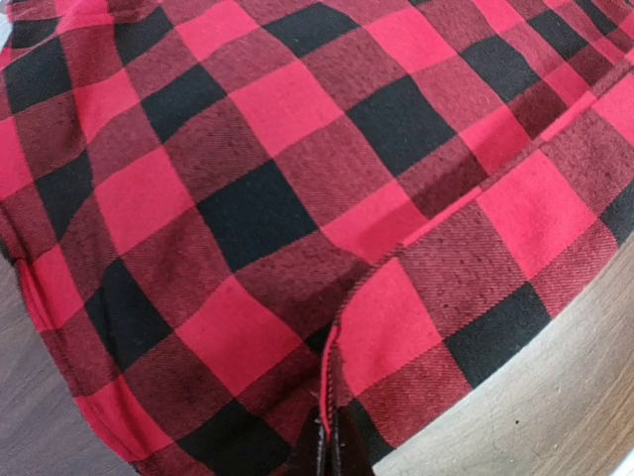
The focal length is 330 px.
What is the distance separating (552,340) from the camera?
0.134 m

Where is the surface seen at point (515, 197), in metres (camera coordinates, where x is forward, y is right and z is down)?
(0.131, 0.085, -0.023)

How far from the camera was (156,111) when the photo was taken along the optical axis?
0.147 meters

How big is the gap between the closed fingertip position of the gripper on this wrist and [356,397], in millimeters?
30

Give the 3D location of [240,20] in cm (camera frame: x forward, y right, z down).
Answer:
(15.9, -5.0, -13.3)

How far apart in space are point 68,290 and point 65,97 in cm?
10.5

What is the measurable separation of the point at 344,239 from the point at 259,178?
46 mm

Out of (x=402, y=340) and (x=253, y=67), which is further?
(x=253, y=67)

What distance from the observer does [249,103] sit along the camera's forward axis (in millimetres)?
147

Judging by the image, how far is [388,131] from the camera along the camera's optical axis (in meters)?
0.147

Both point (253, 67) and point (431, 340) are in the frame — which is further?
point (253, 67)

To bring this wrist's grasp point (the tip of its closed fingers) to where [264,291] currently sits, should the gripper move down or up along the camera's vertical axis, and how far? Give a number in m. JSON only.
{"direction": "up", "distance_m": 0.036}

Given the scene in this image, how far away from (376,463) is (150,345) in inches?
4.40

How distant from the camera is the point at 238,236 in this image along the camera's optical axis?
138mm

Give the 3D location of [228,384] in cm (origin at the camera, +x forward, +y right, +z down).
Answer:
(12.7, -4.0, 5.6)

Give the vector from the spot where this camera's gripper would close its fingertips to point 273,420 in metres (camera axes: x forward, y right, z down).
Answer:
(0.032, -0.022, 0.019)

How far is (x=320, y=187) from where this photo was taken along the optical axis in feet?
0.467

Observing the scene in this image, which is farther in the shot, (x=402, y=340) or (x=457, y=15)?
(x=457, y=15)

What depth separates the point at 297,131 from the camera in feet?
0.478

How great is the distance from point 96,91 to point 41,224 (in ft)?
0.276

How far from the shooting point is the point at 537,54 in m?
0.158

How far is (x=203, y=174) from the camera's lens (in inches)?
5.52

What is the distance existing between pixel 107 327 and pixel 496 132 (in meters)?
0.211

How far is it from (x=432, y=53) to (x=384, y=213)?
0.098 meters

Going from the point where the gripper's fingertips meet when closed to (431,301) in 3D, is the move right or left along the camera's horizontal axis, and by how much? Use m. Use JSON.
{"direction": "right", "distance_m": 0.041}
